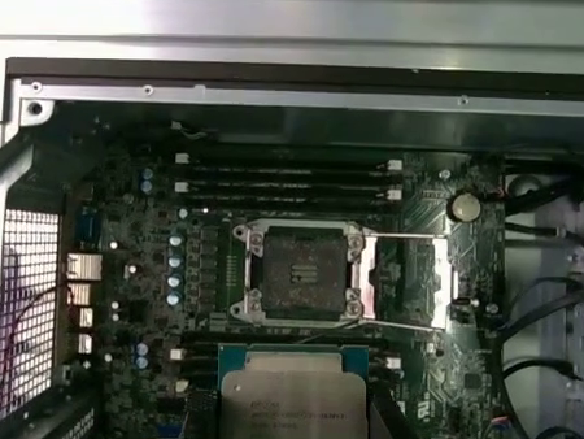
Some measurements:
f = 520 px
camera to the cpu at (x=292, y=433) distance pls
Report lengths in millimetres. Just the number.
151
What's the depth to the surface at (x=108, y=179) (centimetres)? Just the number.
36.6
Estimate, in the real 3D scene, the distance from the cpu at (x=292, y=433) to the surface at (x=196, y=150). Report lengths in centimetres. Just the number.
24.6
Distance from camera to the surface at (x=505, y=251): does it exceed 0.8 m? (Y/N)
N
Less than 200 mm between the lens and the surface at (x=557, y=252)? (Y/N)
N
